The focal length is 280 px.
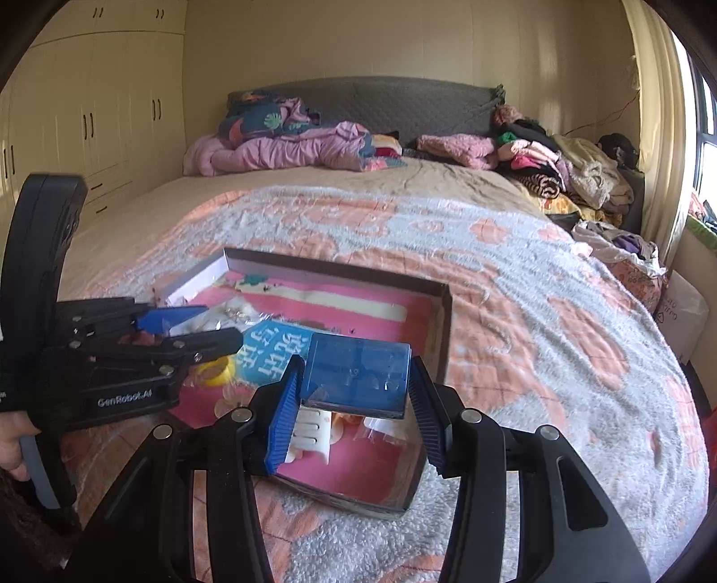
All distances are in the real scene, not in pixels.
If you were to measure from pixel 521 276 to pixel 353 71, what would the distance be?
2122mm

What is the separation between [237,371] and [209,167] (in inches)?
58.58

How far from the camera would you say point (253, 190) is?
69.9 centimetres

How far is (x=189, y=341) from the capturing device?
0.128 metres

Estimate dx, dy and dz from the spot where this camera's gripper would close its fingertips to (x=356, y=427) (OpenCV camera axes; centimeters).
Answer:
(-0.1, 5.8, 5.2)

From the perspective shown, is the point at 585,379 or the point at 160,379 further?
the point at 585,379

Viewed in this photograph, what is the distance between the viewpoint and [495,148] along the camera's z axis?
132.1 cm

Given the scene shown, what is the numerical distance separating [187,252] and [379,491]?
1.558ft

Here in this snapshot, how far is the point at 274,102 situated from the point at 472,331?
1640 millimetres

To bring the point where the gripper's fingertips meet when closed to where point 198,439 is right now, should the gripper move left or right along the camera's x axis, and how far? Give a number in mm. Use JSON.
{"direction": "left", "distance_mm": 50}

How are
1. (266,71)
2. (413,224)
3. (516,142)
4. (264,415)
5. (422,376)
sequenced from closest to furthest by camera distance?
(264,415)
(422,376)
(413,224)
(516,142)
(266,71)

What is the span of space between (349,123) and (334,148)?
5.69 inches

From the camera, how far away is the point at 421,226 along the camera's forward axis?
0.527m

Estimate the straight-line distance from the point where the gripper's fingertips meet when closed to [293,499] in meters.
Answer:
0.102

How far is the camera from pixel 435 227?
0.527 metres

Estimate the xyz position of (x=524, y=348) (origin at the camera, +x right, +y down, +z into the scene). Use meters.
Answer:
(0.173, 0.055, 0.240)

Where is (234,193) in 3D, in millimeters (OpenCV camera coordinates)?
(-343, -283, 685)

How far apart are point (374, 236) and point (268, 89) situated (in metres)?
2.176

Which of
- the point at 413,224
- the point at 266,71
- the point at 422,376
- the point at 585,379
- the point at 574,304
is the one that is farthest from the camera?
the point at 266,71

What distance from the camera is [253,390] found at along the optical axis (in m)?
0.202

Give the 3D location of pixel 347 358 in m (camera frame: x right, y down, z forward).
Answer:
(-0.003, 0.025, 0.106)

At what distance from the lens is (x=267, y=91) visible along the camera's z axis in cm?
140.8

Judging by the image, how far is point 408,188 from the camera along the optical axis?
81.4 centimetres

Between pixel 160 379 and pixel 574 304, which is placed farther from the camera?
pixel 574 304

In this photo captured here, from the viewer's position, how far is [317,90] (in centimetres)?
163.4

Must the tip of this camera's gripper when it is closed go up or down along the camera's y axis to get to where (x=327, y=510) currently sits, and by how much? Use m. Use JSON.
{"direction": "down", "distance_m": 0.097}
